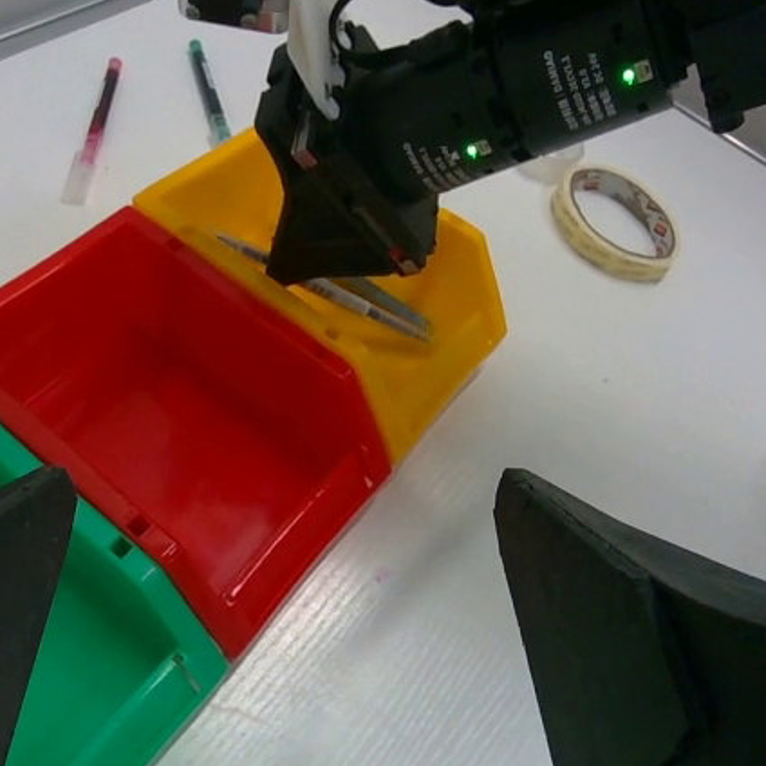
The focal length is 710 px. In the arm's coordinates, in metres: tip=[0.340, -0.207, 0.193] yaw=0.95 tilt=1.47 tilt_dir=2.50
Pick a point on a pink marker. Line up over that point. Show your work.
Pink marker: pixel (80, 177)
Where the gripper would land: (233, 664)
Gap right in the image: about -0.113 m
Gap up in the image: about 0.300 m
Image right, in the arm's axes = (cos(yaw), sin(yaw)) = (cos(0.95), sin(0.95)) = (0.582, 0.813)
Image up, in the arm's axes = (-sin(yaw), cos(yaw)) = (-0.813, 0.582)
Move = gap right * image right + gap up * image up = -0.113 * (0.582, 0.813) + 0.300 * (-0.813, 0.582) = (-0.310, 0.083) m
Goal = tip + move = (0.340, -0.207) + (-0.310, 0.083) = (0.030, -0.124) m
Distance to move = sqrt((-0.310)^2 + 0.083^2) = 0.321 m
Lined up already (within 0.02 m)? 0.321 >= 0.02, so no
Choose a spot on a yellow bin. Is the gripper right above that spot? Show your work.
Yellow bin: pixel (421, 394)
Where the gripper would land: (233, 664)
Gap right in the image: about 0.086 m
Gap up in the image: about 0.130 m
Image right, in the arm's axes = (cos(yaw), sin(yaw)) = (cos(0.95), sin(0.95)) = (0.582, 0.813)
Image up, in the arm's axes = (-sin(yaw), cos(yaw)) = (-0.813, 0.582)
Move = gap right * image right + gap up * image up = 0.086 * (0.582, 0.813) + 0.130 * (-0.813, 0.582) = (-0.056, 0.146) m
Goal = tip + move = (0.340, -0.207) + (-0.056, 0.146) = (0.284, -0.061) m
Distance to move = sqrt((-0.056)^2 + 0.146^2) = 0.156 m
Lined up (within 0.02 m)? 0.156 >= 0.02, so no
